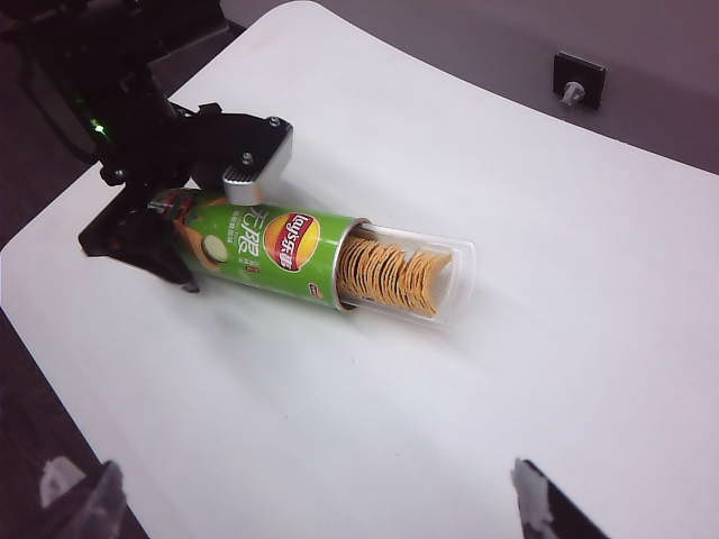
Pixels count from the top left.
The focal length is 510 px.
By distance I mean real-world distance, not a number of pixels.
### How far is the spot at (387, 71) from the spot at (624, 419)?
38.1 centimeters.

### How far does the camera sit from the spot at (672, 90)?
75.7 centimeters.

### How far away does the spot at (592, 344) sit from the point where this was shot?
33.9 centimeters.

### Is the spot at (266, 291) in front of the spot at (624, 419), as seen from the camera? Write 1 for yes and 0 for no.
0

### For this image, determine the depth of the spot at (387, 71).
51.8 centimeters.

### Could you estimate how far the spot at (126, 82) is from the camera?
32.2 centimeters.

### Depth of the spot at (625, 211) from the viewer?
37.9 centimeters.

